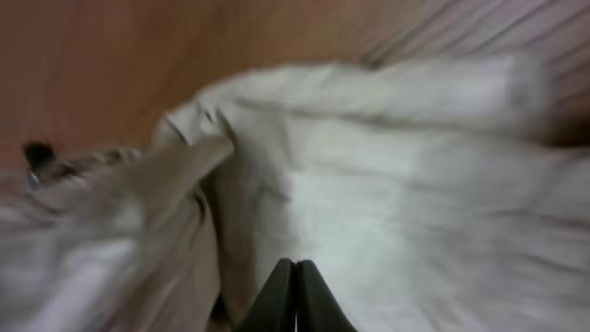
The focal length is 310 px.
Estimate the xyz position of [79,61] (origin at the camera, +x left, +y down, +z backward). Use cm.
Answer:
(29.4, -14.3, -41.5)

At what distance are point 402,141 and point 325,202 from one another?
74mm

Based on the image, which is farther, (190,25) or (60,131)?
(60,131)

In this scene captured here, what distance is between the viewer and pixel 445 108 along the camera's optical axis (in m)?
0.16

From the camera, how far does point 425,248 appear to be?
0.19 metres

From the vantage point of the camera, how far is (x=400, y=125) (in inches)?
7.07

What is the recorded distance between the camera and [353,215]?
21.4 cm

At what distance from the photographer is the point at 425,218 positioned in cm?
18.2

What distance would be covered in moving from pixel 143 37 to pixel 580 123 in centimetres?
35.2

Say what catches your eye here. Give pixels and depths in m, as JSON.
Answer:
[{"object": "cloth", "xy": [402, 183], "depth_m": 0.184}]

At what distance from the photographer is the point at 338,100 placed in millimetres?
201

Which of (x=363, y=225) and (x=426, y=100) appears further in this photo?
(x=363, y=225)

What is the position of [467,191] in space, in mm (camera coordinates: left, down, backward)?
(-93, 14, -164)

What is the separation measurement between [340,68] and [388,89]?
3.3 cm

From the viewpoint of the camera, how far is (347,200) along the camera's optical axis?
213 mm

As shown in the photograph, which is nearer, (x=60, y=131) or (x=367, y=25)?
(x=367, y=25)

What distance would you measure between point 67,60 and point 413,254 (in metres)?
0.51

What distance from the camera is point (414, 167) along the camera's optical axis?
6.93 inches
